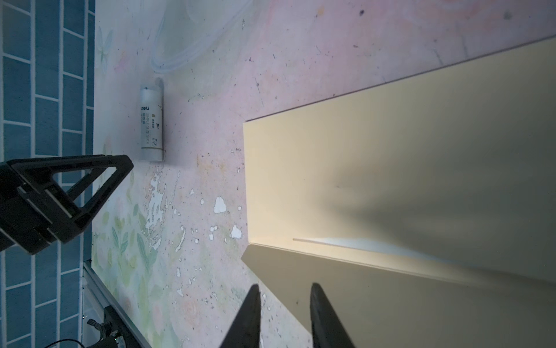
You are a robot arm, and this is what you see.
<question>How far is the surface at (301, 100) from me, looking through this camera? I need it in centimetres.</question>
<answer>It's roughly 16.0 centimetres from the lens.</answer>
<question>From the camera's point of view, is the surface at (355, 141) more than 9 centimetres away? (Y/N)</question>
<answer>Y</answer>
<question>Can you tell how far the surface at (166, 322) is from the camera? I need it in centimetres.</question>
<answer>Its depth is about 28.9 centimetres.</answer>
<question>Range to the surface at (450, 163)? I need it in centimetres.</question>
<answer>About 10.9 centimetres from the camera.</answer>
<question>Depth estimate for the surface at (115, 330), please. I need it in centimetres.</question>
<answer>38.2 centimetres from the camera.</answer>
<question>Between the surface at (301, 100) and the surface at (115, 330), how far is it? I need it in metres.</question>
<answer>I get 0.528 metres.</answer>
